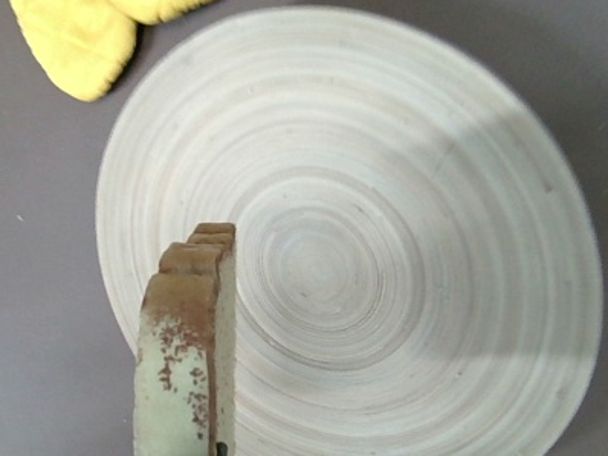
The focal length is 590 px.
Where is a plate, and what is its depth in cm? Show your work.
Pixel: (420, 287)
Edges: (169, 55), (543, 455)
Size in pixels = √((543 - 169)² + (455 - 55)²) = 548 px
Physical size ≈ 28.7 cm
Depth = focal length · physical size / size in pixels = 590 · 28.7 / 548 = 30.9 cm
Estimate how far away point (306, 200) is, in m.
0.345
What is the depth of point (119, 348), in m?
0.509
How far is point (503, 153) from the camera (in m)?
0.265
